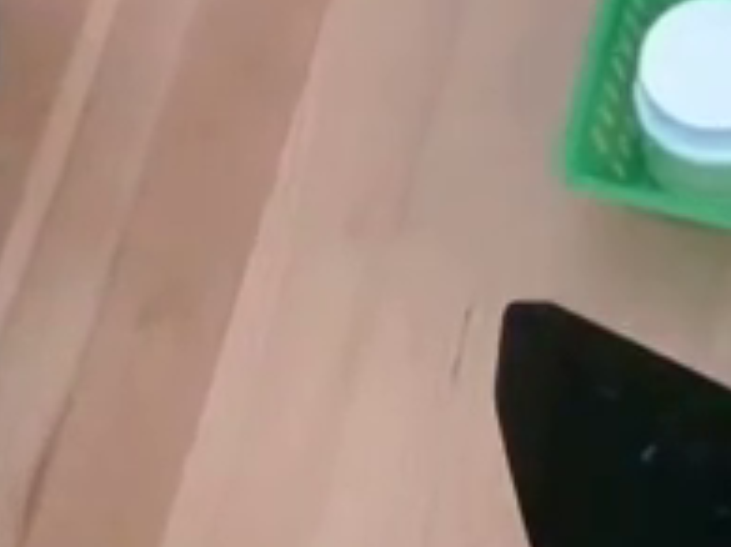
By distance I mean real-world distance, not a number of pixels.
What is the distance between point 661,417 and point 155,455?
33.4cm

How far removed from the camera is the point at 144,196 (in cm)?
42.7

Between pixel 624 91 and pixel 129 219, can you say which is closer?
pixel 624 91

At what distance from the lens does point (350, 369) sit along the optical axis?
0.397m

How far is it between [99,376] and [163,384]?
24 millimetres

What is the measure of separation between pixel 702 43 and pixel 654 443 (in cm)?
25.4

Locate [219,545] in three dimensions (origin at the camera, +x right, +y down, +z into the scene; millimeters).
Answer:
(-48, 86, 394)

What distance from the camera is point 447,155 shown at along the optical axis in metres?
0.406

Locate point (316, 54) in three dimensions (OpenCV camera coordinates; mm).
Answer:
(-18, -76, 424)

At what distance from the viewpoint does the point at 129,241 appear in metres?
0.423

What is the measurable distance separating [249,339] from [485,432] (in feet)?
0.262

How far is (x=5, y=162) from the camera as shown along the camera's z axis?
1.453ft

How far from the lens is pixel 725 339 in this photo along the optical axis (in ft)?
1.235

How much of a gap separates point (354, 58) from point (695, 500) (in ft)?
1.150

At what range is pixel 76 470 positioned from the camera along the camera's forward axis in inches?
16.11

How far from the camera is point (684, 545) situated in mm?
84

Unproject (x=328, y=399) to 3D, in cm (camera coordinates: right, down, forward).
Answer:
(-1.4, 3.9, 39.7)

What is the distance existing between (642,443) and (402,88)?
0.336 m

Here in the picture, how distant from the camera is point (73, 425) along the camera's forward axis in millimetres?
413
